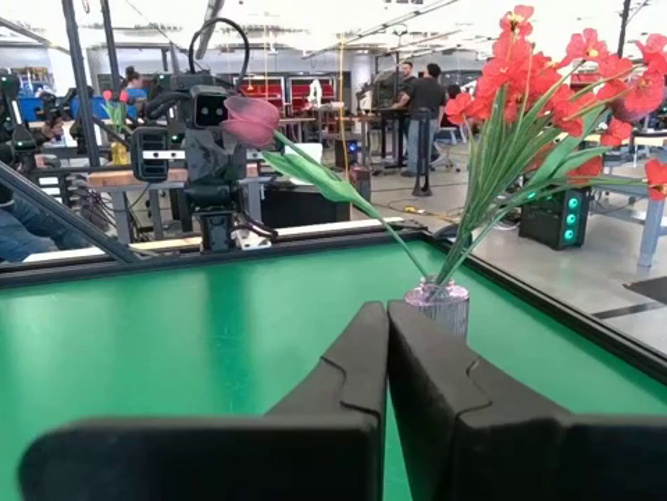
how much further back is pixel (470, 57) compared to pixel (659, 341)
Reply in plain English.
Pixel (470, 57) sits 2531 mm further back.
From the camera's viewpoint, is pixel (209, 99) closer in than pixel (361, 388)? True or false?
False.
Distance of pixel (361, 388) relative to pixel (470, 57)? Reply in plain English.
They're about 5197 mm apart.
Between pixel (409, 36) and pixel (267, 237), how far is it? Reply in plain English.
The distance is about 4360 mm.
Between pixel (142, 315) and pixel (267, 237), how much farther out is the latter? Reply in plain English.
243 mm behind.
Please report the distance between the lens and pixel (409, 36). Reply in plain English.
Approximately 4507 mm.
